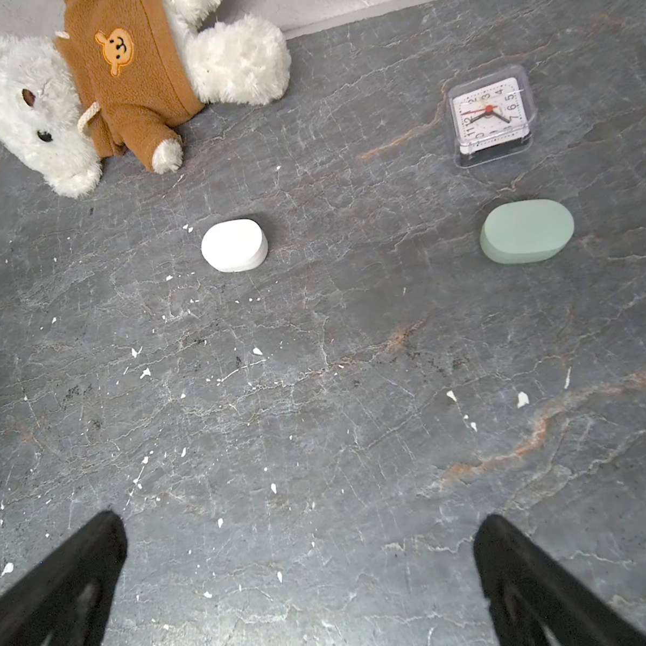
In this shot, the vertical image direction of the mint case at pixel x=527, y=230 with respect to the small clock at pixel x=491, y=117 is down.
To be in the horizontal centre of the wrist-camera image, the mint case at pixel x=527, y=230 would need to be nudged to the left.
In order to be centred horizontally, the small clock at pixel x=491, y=117 would have to be shifted to the left.
